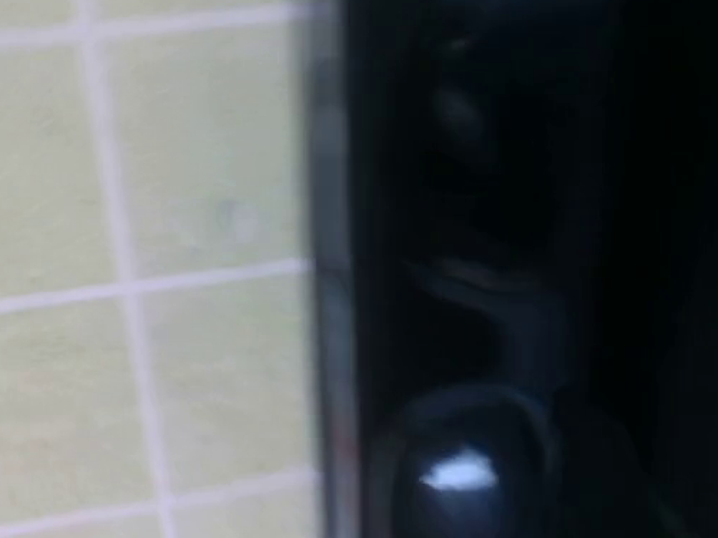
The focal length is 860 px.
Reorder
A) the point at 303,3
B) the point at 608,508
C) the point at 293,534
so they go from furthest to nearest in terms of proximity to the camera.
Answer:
the point at 293,534 → the point at 303,3 → the point at 608,508

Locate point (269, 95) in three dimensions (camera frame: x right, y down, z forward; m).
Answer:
(-0.018, -0.035, 0.178)

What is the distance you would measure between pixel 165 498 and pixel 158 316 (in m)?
0.043

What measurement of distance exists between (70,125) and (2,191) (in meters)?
0.020

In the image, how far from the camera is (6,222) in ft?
0.605

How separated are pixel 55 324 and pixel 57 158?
0.036 metres

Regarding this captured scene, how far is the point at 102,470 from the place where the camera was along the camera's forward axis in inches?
7.82

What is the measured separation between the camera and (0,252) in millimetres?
186

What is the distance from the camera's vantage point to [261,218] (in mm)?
185

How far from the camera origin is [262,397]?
0.644ft

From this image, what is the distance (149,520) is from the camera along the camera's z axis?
0.201 m

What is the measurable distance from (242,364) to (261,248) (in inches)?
1.08

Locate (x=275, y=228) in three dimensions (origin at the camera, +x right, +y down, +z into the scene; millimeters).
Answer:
(-18, -9, 185)

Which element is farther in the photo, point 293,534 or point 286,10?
point 293,534

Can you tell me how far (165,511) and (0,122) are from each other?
0.303 ft

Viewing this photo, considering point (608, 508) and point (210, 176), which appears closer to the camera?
point (608, 508)

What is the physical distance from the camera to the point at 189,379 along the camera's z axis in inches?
7.77

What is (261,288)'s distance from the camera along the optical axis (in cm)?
19.0

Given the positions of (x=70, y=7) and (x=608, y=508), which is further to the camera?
(x=70, y=7)

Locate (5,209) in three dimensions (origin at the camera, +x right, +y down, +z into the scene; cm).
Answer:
(-7.3, -1.2, 18.4)

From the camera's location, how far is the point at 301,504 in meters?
0.201

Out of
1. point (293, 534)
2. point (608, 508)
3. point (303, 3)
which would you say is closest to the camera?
point (608, 508)

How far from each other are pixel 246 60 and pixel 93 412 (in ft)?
0.278
